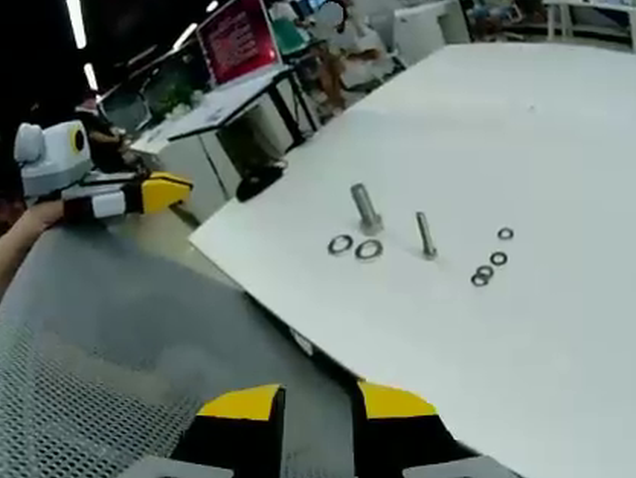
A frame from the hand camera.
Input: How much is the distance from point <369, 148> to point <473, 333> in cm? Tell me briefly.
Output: My estimate is 43.9 cm.
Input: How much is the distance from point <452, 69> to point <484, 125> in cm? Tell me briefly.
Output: My estimate is 44.5 cm.
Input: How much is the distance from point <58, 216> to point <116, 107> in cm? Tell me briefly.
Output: My estimate is 506.1 cm.
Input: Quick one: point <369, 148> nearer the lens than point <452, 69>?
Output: Yep
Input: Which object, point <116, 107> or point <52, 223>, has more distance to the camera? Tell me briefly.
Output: I think point <116, 107>.
